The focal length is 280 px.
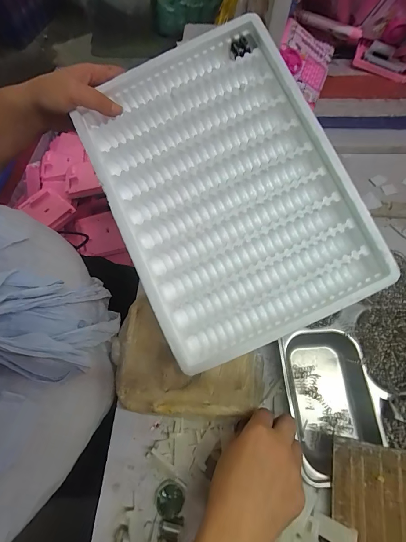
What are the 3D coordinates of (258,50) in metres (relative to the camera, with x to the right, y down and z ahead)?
(0.067, -0.265, 0.322)

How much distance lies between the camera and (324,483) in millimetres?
335

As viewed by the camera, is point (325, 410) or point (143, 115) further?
point (325, 410)

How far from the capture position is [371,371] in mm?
381

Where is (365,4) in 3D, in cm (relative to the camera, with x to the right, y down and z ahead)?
(31.6, -51.7, 51.3)

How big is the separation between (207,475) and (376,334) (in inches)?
10.95

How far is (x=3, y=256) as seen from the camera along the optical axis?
0.753 feet

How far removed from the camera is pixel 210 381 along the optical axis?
384mm

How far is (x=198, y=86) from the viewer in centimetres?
33.0

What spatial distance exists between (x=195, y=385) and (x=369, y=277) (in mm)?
250

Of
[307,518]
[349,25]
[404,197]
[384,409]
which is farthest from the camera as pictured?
[349,25]

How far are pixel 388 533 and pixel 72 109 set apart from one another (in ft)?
1.912

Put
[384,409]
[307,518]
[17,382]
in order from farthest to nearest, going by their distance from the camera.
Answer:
[384,409] > [307,518] > [17,382]

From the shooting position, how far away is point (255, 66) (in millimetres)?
324

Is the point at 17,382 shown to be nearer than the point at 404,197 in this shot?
Yes

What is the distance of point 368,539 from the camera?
0.315m

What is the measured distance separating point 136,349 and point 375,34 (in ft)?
2.635

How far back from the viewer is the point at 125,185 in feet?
1.144

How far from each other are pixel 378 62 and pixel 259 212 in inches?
23.05

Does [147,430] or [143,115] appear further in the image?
[147,430]

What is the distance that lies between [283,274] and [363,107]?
49.6cm

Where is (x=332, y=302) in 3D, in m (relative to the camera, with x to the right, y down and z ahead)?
(0.138, 0.032, 0.301)

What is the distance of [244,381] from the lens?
387mm
